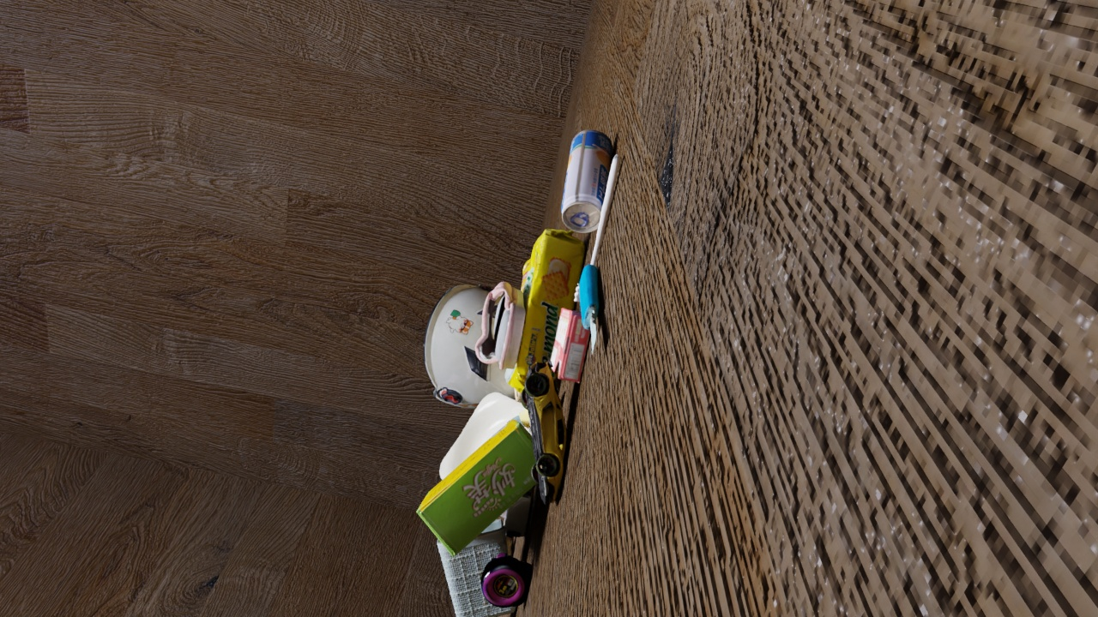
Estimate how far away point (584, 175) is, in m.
0.934
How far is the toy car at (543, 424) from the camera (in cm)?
85.4
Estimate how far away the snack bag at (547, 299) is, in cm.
112.5
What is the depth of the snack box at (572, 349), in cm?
91.3
